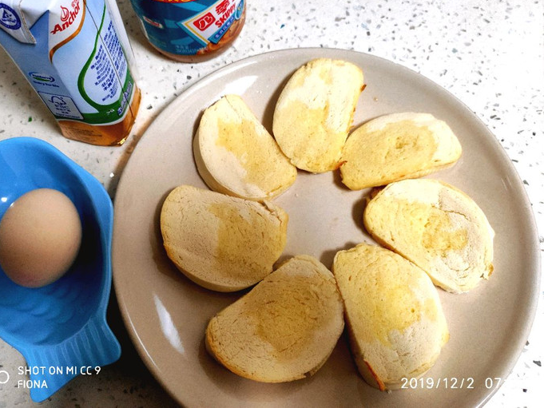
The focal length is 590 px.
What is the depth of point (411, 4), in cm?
41.2
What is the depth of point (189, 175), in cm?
34.2
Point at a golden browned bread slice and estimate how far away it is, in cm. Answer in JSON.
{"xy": [390, 314], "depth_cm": 30.5}
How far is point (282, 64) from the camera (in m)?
0.358
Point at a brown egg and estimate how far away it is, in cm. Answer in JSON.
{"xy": [38, 237], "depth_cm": 30.8}
